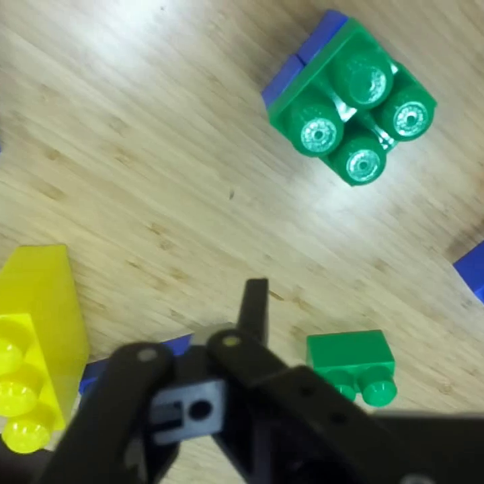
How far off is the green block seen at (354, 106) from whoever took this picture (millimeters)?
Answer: 237mm
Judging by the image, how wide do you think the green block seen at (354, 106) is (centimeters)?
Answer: 6.1cm
